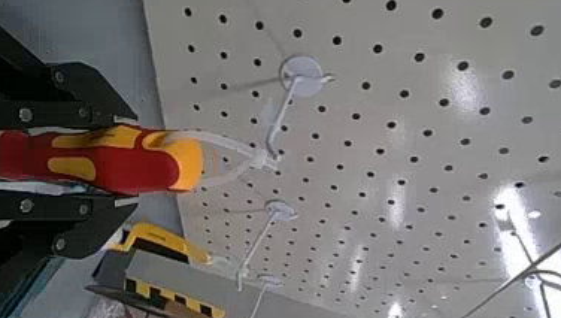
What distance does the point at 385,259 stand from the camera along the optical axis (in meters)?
0.383

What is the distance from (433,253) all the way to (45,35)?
0.478m

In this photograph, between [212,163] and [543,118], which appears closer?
[543,118]

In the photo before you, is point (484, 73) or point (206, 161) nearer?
point (484, 73)

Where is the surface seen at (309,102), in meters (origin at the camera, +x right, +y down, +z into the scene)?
(0.024, -0.047, 0.271)

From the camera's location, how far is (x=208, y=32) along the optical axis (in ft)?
0.832

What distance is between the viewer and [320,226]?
0.374 meters

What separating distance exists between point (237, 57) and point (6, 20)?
0.276 metres

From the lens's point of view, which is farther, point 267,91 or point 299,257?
point 299,257

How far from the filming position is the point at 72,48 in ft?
1.102

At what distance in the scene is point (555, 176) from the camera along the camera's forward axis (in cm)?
25.9

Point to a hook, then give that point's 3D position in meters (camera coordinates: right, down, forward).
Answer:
(297, 81), at (0.013, -0.059, 0.250)

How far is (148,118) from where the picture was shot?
1.230ft

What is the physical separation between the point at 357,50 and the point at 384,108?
0.052 m

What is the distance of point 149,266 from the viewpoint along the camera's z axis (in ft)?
7.112

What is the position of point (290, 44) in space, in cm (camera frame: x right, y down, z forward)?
(0.7, -8.6, 24.4)

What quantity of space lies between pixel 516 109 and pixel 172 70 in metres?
0.272

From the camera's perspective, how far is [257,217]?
0.394 m
